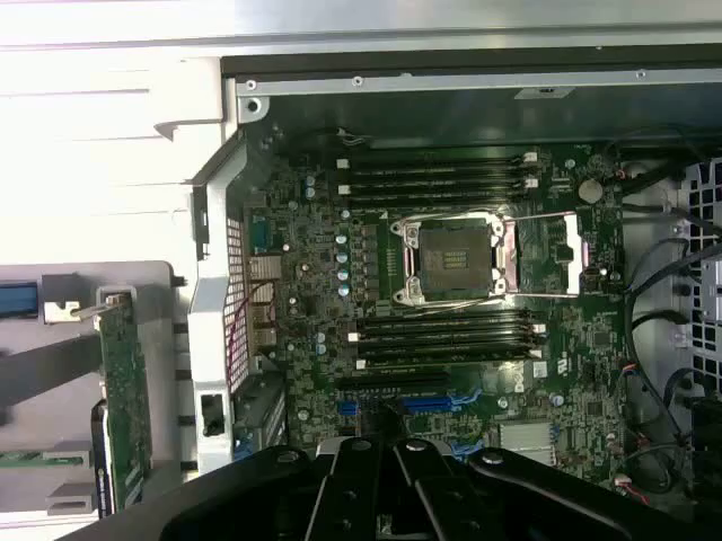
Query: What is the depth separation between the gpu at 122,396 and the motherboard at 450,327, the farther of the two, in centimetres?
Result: 5.1
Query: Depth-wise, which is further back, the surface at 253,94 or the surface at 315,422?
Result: surface at 315,422
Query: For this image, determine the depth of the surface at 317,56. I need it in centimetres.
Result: 20.6
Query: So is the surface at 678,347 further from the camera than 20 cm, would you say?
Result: yes
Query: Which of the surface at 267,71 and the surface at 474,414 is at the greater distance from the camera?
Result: surface at 474,414
